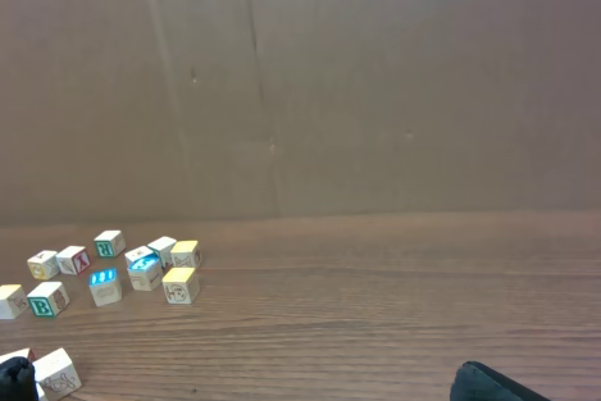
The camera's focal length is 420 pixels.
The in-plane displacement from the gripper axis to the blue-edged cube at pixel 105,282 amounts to 17.8 centimeters left and 19.1 centimeters down.
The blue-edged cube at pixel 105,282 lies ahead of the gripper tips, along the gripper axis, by 34.9 centimeters.
